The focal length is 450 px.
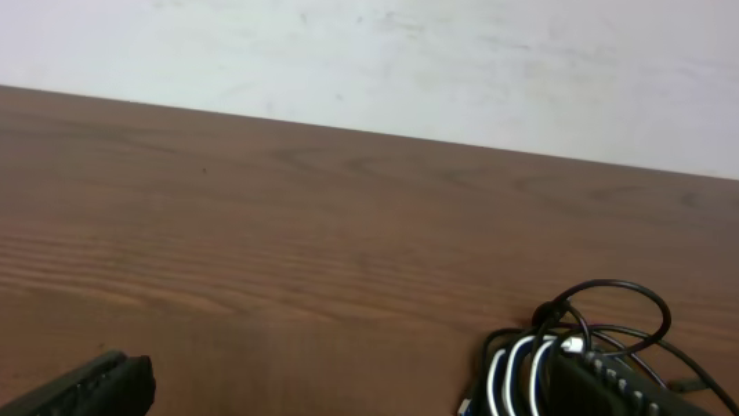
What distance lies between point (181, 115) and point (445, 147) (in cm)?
34.8

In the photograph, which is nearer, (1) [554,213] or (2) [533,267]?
(2) [533,267]

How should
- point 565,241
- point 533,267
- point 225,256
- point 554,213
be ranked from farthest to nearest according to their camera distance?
point 554,213
point 565,241
point 533,267
point 225,256

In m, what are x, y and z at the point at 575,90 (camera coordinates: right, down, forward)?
(0.268, -0.153, 0.597)

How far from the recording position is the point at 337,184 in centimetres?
48.5

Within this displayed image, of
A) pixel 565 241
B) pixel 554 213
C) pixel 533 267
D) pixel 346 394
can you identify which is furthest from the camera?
pixel 554 213

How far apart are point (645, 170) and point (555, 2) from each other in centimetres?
28.4

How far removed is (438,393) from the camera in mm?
285

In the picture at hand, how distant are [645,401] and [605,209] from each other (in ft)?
1.704

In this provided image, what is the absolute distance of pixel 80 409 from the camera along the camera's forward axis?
0.073 m

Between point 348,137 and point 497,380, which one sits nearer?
point 497,380

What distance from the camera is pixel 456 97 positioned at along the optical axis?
59.1 cm

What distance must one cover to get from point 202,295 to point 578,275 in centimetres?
32.7

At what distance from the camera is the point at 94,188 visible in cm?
41.0

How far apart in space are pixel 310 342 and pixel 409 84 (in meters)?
0.384

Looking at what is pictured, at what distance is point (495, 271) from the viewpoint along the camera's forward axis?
40.1 centimetres

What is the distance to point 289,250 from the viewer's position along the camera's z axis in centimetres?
38.0

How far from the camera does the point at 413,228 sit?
0.439m

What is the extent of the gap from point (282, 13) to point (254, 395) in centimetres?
43.3

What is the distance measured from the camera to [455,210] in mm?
478

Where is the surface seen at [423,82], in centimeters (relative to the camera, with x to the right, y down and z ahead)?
(6.8, -16.0, 57.9)

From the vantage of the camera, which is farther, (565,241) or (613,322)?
(565,241)

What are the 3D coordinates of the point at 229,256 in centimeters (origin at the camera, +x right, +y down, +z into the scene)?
(-11.4, 3.9, 36.1)
